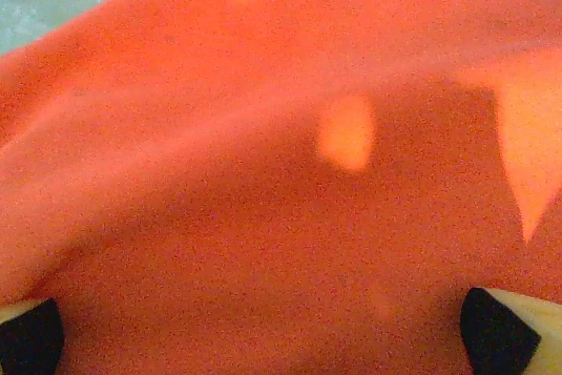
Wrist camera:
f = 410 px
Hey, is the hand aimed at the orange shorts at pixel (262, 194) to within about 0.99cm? no
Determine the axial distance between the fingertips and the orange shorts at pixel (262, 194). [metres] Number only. 0.018
